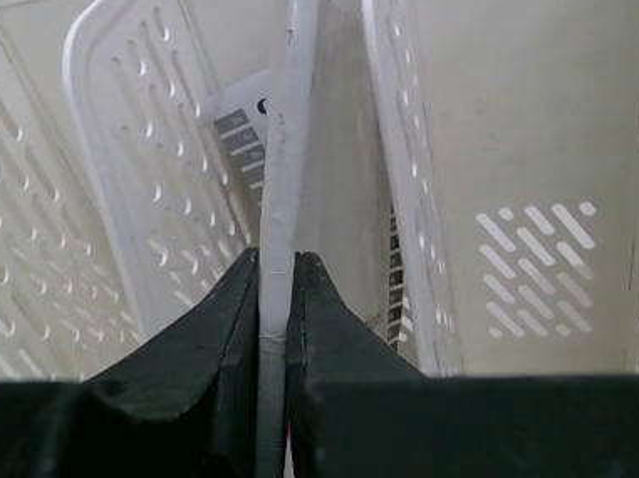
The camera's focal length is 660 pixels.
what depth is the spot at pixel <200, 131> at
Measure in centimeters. Around 26.8 centimeters.
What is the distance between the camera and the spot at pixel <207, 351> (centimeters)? Maybe 8.8 centimeters.
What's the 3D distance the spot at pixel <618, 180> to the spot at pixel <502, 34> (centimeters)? 8.2 centimeters
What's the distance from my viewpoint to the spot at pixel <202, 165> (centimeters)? Estimated at 27.1 centimeters.
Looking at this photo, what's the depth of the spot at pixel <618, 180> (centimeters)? Estimated at 27.6 centimeters.
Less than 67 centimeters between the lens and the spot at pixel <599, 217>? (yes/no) yes
